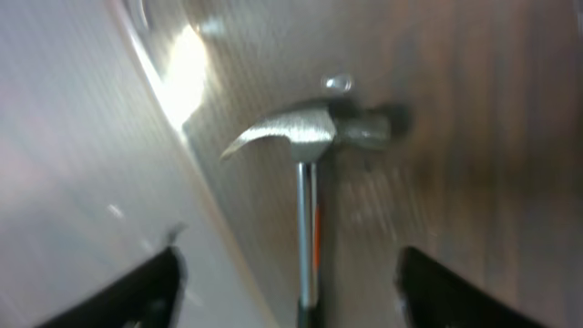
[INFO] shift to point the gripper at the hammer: 1.2 cm right and 3.8 cm up
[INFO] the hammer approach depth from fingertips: 3.7 cm
